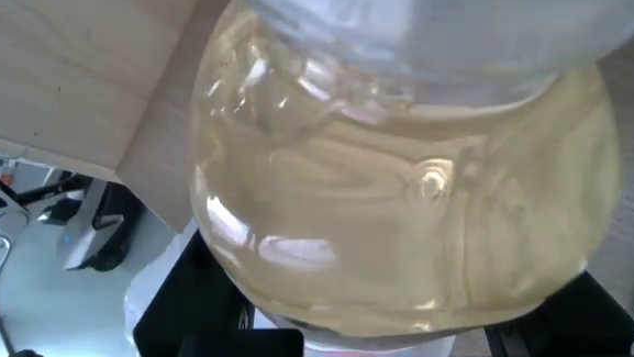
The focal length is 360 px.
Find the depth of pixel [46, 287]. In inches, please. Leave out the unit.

76.0

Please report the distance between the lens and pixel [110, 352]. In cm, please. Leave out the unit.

151.3

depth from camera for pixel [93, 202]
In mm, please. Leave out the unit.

1534

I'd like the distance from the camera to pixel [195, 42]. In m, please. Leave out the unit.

0.535

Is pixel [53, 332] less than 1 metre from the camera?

no

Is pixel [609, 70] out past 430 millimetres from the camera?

no

